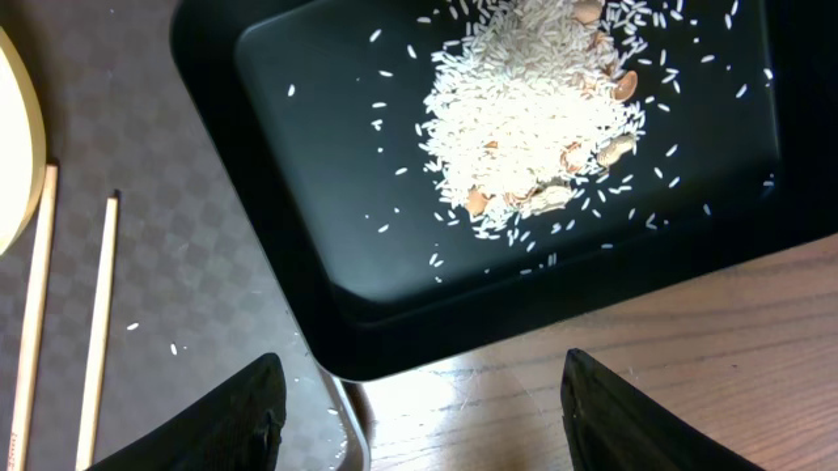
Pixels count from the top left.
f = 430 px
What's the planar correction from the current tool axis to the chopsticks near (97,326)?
0.182 m left / 0.077 m down.
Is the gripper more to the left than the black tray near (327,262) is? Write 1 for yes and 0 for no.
0
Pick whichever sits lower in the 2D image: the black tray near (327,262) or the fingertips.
The fingertips.
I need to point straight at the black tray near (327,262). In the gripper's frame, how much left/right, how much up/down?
0.048 m left / 0.040 m down.
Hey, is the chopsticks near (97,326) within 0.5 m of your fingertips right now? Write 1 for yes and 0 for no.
1
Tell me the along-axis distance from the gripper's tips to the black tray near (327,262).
About 0.133 m.
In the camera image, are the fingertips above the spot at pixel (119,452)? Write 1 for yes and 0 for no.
1.
